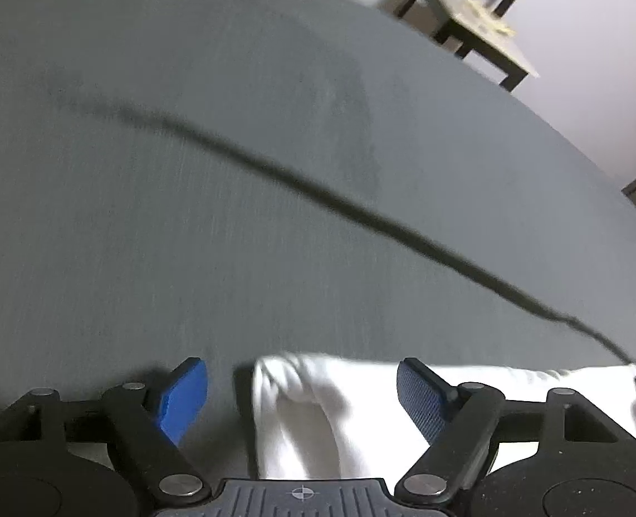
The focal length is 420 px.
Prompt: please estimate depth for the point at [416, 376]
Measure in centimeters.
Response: 12.6

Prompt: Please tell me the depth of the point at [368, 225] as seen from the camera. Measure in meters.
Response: 0.236

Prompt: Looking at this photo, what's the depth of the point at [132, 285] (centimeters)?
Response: 15.4

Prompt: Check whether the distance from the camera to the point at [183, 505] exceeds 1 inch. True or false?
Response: true

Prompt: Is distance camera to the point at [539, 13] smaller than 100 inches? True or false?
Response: true

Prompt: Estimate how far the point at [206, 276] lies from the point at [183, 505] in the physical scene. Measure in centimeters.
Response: 12.4

